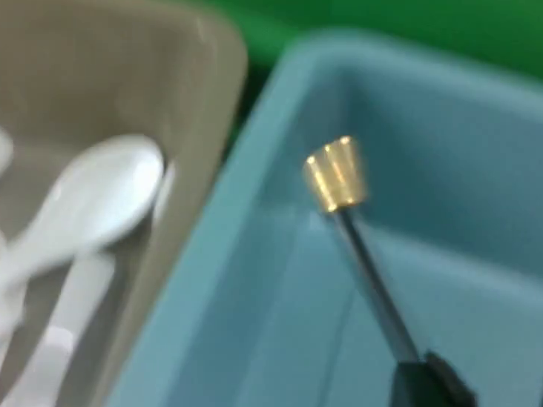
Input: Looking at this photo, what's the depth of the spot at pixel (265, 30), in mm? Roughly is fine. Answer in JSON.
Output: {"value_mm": 302}
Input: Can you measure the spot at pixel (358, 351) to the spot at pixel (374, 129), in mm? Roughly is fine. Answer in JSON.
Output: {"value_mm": 105}
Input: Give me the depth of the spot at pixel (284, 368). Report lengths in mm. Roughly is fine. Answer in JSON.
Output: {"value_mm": 309}
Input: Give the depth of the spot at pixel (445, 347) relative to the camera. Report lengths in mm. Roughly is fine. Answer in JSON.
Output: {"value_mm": 327}
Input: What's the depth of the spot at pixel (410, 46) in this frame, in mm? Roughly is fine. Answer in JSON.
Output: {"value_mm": 300}
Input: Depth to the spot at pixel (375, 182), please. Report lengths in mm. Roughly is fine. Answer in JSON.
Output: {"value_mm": 329}
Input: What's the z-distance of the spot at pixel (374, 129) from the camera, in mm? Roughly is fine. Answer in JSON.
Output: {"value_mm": 305}
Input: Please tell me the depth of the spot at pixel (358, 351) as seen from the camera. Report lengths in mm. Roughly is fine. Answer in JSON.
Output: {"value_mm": 320}
